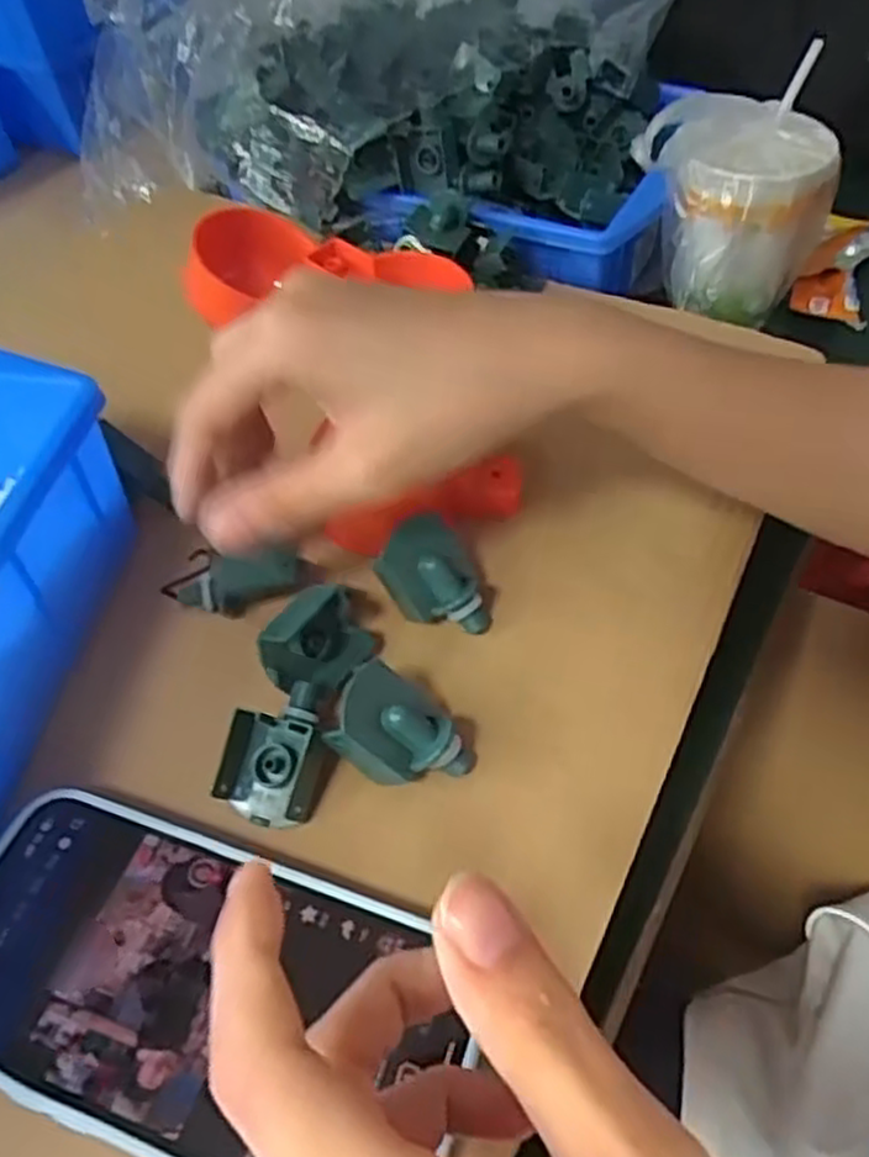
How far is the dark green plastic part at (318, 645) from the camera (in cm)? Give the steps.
Edges: (267, 676), (350, 599)
Real size ≈ 3.8 cm
Size in pixels = √((350 - 267)² + (676 - 599)²) = 113 px
Focal length ≈ 870 px
Distance = focal length · real size / size in pixels = 870 · 3.8 / 113 = 29.3 cm
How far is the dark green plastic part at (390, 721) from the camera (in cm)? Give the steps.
Edges: (347, 680), (470, 771)
Real size ≈ 4.8 cm
Size in pixels = √((470 - 347)² + (771 - 680)²) = 153 px
Distance = focal length · real size / size in pixels = 870 · 4.8 / 153 = 27.3 cm
